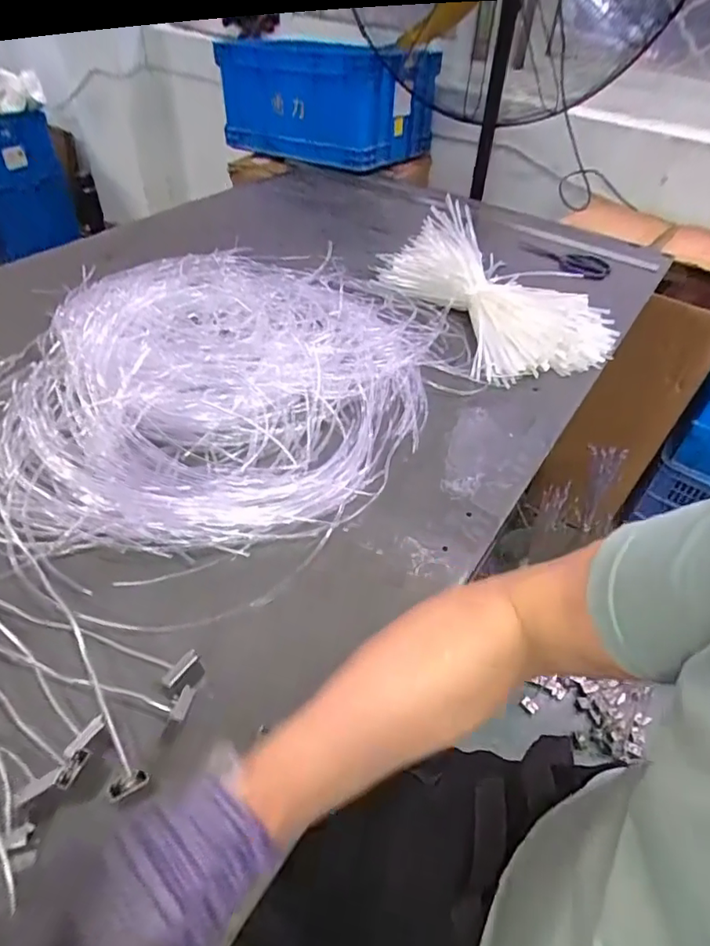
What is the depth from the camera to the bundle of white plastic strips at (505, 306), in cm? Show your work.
Opposite edges: (420, 227), (603, 366)
Physical size across the view ≈ 39.4 cm
Size in pixels = √((603 − 420)² + (366 − 227)²) = 230 px
Focal length ≈ 540 px
Depth = focal length × physical size / size in pixels = 540 × 39.4 / 230 = 92.5 cm
